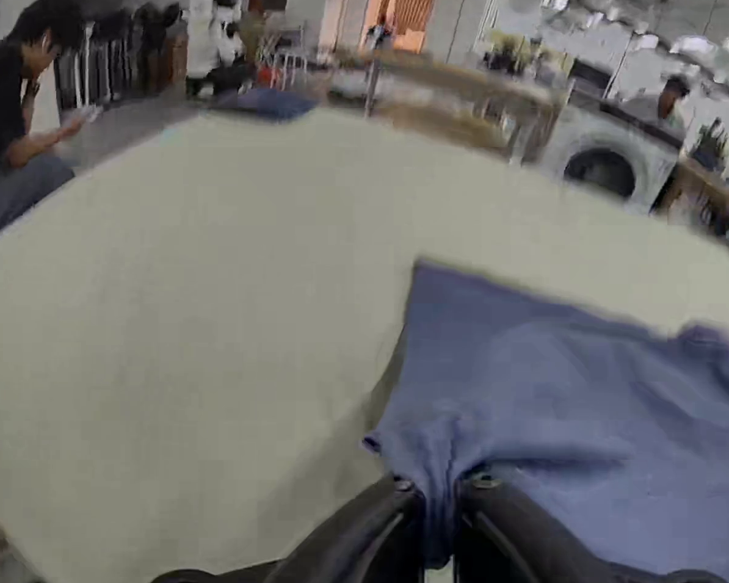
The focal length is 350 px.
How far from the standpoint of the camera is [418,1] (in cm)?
464.5

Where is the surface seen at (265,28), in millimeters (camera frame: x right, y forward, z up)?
(-1414, 3557, 3287)

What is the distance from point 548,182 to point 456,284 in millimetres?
617

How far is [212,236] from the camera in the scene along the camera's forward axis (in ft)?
1.492

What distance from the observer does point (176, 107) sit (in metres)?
2.936

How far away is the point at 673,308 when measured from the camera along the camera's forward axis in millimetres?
472

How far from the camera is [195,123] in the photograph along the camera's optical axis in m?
0.780

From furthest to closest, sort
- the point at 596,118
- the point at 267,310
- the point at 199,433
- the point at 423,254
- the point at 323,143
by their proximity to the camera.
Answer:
the point at 596,118 > the point at 323,143 > the point at 423,254 > the point at 267,310 > the point at 199,433

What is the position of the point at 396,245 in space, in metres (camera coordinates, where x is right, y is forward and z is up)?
(0.045, 0.491, 0.065)

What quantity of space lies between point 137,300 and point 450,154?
771 mm

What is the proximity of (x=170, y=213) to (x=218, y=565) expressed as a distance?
46.5 cm

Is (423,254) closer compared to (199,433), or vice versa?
(199,433)

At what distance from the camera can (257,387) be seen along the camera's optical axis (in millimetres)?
307

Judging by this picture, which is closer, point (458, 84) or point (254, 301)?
point (254, 301)

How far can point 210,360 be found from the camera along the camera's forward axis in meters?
0.320

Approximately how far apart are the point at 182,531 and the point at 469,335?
334mm

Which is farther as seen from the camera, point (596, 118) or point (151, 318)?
point (596, 118)

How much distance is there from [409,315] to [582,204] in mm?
671

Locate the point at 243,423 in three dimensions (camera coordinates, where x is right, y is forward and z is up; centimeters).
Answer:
(-10.9, 28.0, -11.2)

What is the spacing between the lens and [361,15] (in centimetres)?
495.9

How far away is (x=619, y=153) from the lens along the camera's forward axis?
1139 mm

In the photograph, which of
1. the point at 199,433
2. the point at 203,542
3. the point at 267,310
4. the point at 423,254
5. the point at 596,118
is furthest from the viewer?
the point at 596,118

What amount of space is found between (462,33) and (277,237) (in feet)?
20.484
